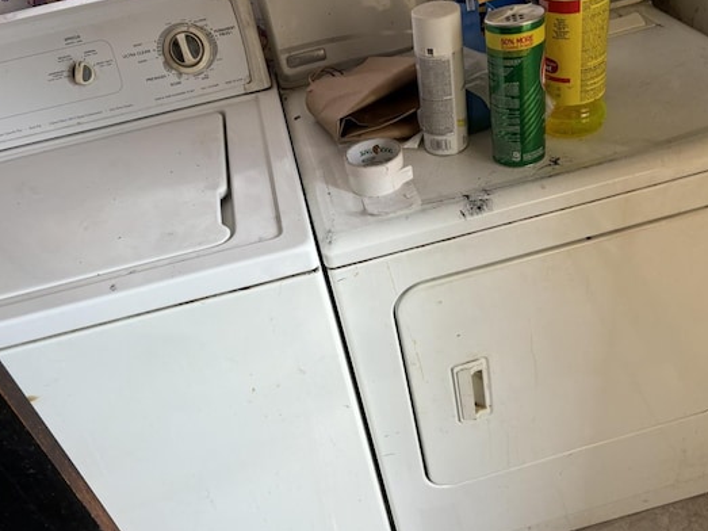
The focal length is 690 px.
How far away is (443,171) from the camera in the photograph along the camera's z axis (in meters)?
1.00

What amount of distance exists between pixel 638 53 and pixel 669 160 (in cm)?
35

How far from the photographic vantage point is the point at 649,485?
1408mm

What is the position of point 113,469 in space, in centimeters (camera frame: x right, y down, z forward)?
(-36, 31, 104)

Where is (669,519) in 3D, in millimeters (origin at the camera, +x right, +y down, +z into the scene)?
(677, 545, 1460)

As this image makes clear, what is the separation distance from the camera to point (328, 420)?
1.06 m

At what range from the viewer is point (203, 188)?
3.39ft

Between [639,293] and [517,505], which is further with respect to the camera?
[517,505]

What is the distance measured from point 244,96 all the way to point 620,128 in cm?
67

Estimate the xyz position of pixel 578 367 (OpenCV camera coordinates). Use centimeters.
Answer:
(37, 17, 114)

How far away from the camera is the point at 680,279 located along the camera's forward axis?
1067 mm

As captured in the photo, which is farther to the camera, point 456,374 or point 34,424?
point 456,374

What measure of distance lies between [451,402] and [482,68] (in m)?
0.52

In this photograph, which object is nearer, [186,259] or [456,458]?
[186,259]

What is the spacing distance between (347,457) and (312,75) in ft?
2.28

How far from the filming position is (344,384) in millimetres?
1025

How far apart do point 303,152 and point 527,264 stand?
39cm

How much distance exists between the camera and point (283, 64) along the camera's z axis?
4.29 feet

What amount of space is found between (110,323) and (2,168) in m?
0.51

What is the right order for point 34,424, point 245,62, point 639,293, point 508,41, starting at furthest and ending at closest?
point 245,62
point 639,293
point 508,41
point 34,424

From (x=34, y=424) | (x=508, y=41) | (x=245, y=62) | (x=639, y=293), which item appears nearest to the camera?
(x=34, y=424)

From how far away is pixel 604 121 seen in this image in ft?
3.40

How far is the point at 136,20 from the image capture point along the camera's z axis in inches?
47.8
